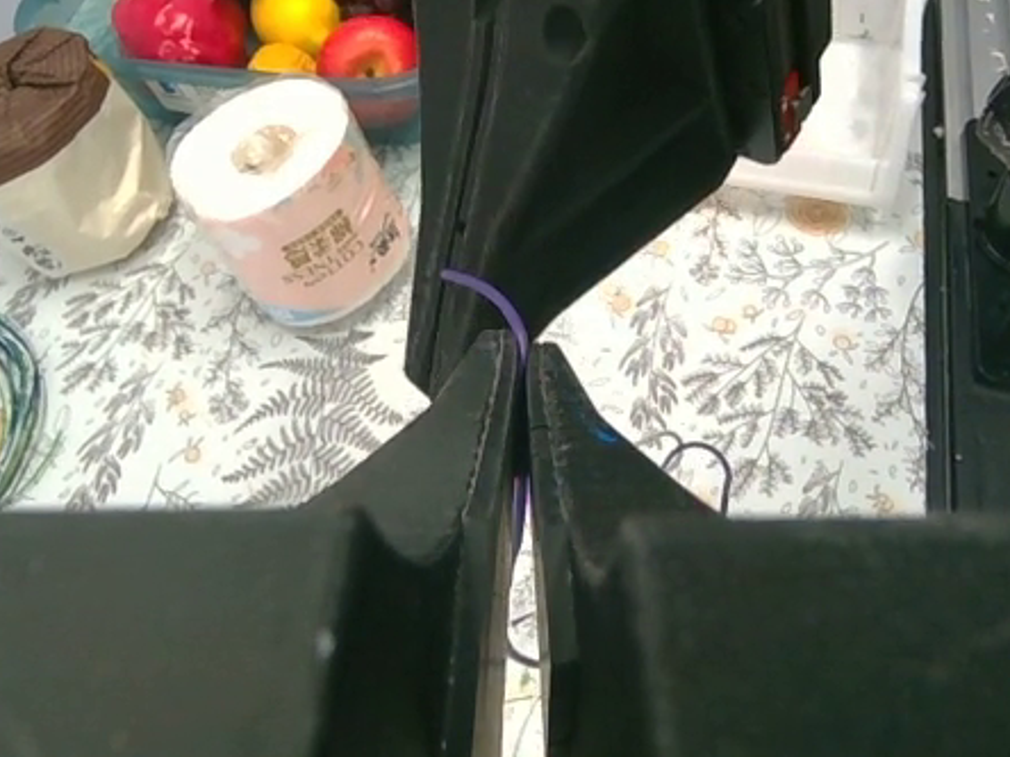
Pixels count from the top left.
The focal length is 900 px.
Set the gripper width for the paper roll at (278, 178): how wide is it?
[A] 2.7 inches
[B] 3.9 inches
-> B
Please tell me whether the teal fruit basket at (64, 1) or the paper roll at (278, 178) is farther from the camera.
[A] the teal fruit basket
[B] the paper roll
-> A
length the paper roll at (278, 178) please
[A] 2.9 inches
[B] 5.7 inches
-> B
